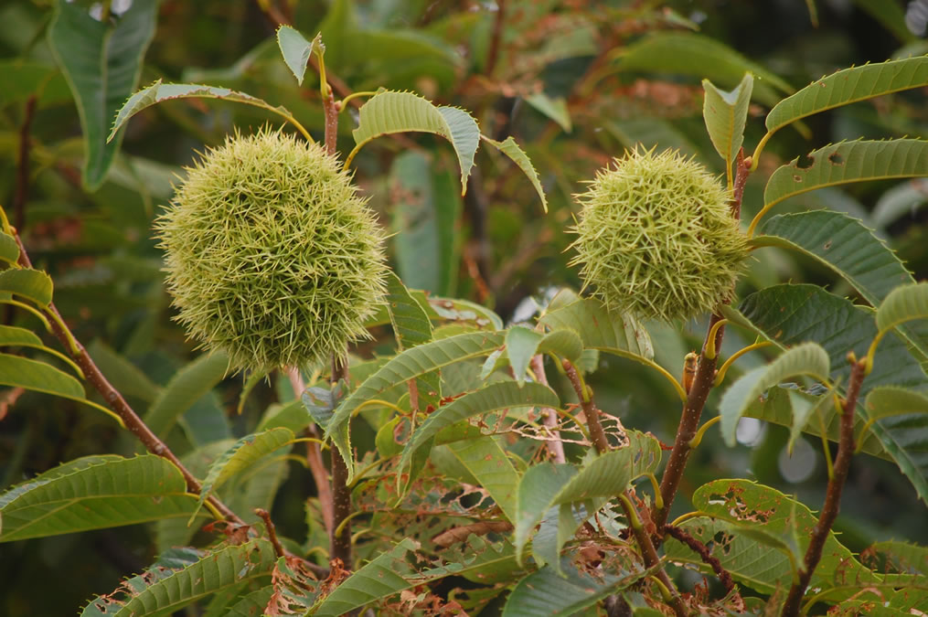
How much jaw opening does the spiny green chestnut bur at (x=271, y=252) require, in centimeters? No need to be exact. Digits only.
6
Depth of the brown branch at (x=119, y=398) from the viewer, in centimeters? No need to be exact. Digits only.
36
Roughly how far is the brown branch at (x=119, y=398) from the spiny green chestnut bur at (x=271, y=252) in the actual scene, in centimeters? No need to be exact. Digits only.
7
For this image, determine the depth of the spiny green chestnut bur at (x=271, y=252). Report lengths in centimeters. No need to be exact. Digits only.
32
